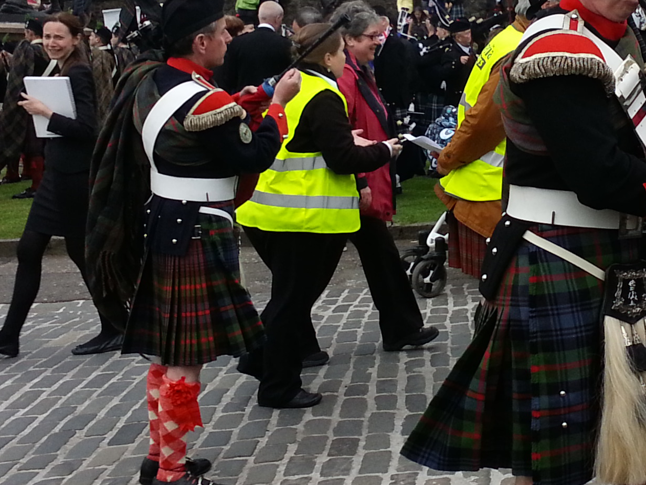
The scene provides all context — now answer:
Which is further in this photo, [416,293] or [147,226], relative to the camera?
[416,293]

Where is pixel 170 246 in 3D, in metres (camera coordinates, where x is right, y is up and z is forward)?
(-0.59, -0.01, 4.58)

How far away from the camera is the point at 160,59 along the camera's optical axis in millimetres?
4853

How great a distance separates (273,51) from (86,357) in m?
2.49

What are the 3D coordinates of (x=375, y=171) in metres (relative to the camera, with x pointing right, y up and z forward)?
(0.29, 0.39, 6.12)

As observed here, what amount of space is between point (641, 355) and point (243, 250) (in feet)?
26.3

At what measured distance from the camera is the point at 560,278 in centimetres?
285

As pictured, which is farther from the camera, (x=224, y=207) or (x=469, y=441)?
(x=224, y=207)

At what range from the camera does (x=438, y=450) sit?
121 inches

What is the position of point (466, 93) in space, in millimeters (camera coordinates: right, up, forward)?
(761, 791, 5850)

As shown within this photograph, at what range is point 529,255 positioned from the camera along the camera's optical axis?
114 inches

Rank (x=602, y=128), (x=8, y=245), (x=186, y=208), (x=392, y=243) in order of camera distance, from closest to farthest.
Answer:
(x=602, y=128) → (x=186, y=208) → (x=392, y=243) → (x=8, y=245)

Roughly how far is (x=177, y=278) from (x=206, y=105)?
698 millimetres

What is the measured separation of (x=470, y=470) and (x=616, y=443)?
1.42 ft

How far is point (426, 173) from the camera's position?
11.6 meters

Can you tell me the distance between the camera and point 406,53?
36.1ft

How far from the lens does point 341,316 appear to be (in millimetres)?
7813

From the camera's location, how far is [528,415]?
292 cm

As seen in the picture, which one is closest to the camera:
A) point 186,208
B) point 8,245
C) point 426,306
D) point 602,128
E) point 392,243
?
point 602,128

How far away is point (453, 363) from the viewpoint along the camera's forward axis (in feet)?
20.6

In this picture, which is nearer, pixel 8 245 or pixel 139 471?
pixel 139 471

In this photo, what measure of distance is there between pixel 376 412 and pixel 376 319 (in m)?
2.06

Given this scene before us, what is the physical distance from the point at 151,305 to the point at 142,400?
1749mm
